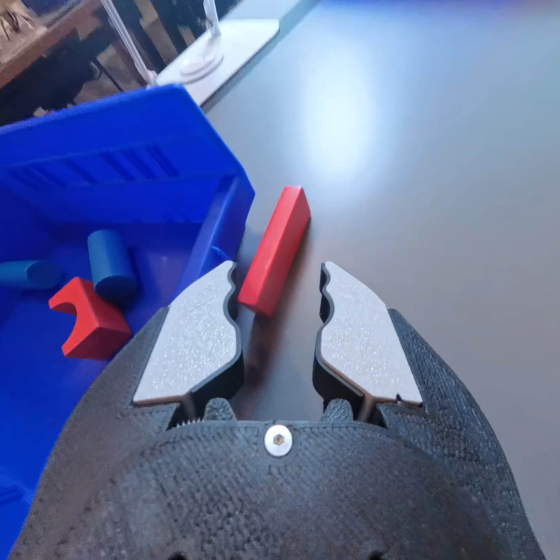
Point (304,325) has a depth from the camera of 0.154 m.
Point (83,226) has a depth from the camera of 0.282 m.
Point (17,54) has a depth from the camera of 0.916 m.
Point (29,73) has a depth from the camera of 1.024 m.
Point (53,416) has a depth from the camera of 0.183 m.
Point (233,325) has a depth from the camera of 0.086 m.
